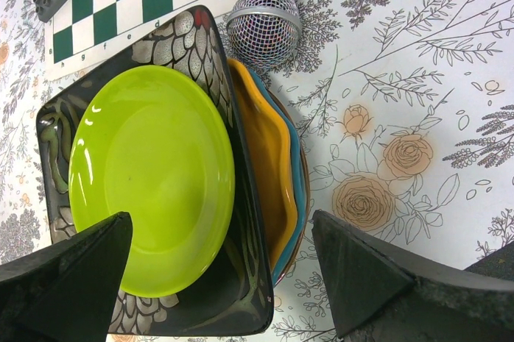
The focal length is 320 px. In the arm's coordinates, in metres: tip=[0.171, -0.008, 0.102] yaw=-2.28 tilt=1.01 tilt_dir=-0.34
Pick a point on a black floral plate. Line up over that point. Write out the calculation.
Black floral plate: pixel (223, 307)
Going straight down, the gripper lands at: (245, 215)
Offset right in the picture ≈ -0.017 m
Offset up in the picture ≈ -0.054 m
Picture right, in the arm's axes = (cos(yaw), sin(yaw)) = (cos(-2.28), sin(-2.28)) = (-0.651, -0.759)
Picture up, in the arm's axes = (-sin(yaw), cos(yaw)) = (0.759, -0.651)
Move = offset right × picture right + offset up × picture up = -0.017 × (-0.651, -0.759) + (-0.054) × (0.759, -0.651) = (-0.030, 0.048) m
New position = tip + move = (0.171, -0.008) + (-0.030, 0.048) = (0.141, 0.040) m
Length of the move = √((-0.030)² + 0.048²) = 0.057 m
Lined up already (within 0.02 m)? 0.057 ≥ 0.02, so no
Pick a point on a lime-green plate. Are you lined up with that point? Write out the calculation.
Lime-green plate: pixel (152, 168)
Going straight down, the gripper lands at: (245, 215)
Offset right in the picture ≈ -0.071 m
Offset up in the picture ≈ 0.027 m
Picture right, in the arm's axes = (cos(yaw), sin(yaw)) = (cos(-2.28), sin(-2.28)) = (-0.651, -0.759)
Picture up, in the arm's axes = (-sin(yaw), cos(yaw)) = (0.759, -0.651)
Move = offset right × picture right + offset up × picture up = -0.071 × (-0.651, -0.759) + 0.027 × (0.759, -0.651) = (0.067, 0.036) m
New position = tip + move = (0.171, -0.008) + (0.067, 0.036) = (0.238, 0.028) m
Length of the move = √(0.067² + 0.036²) = 0.076 m
Lined up (within 0.02 m)? 0.076 ≥ 0.02, so no
